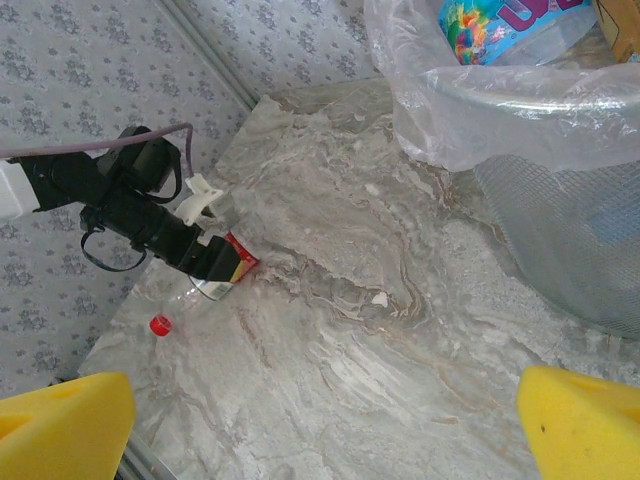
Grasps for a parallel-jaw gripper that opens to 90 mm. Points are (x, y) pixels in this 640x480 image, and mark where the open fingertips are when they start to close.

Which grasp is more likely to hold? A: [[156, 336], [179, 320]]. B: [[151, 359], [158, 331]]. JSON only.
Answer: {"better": "A", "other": "slips"}

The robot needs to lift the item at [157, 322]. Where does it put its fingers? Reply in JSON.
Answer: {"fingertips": [[165, 340], [171, 317]]}

